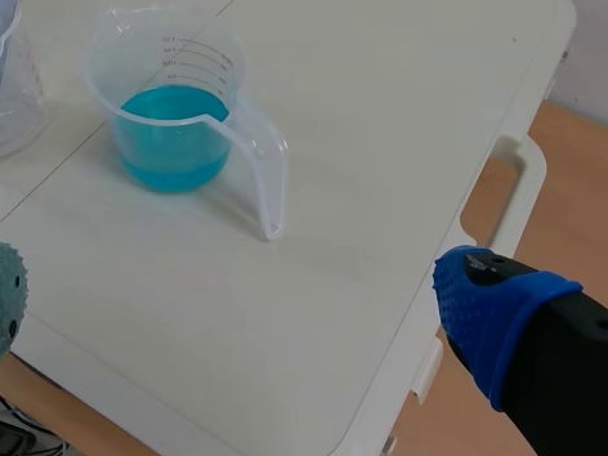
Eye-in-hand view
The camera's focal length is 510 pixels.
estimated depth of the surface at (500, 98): 16.8 in
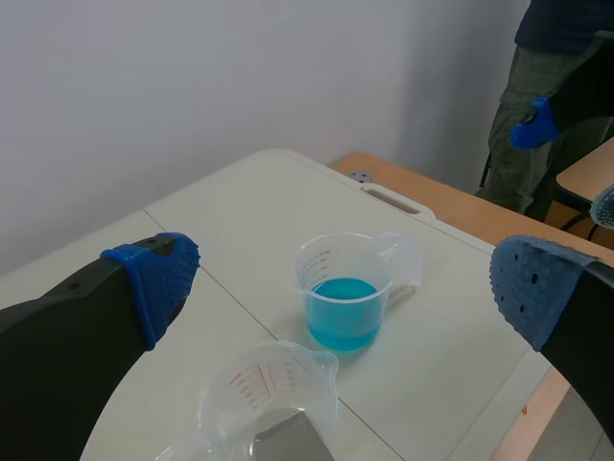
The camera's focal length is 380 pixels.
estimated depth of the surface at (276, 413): 12.9 in
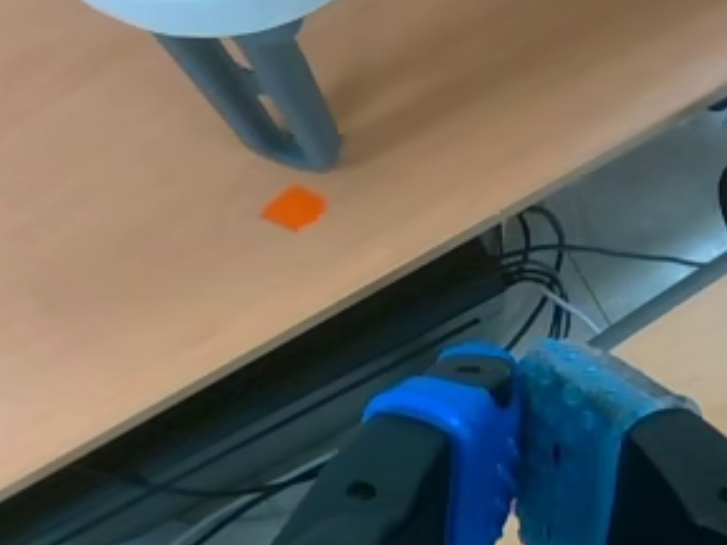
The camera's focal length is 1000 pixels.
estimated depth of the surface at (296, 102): 14.6 in
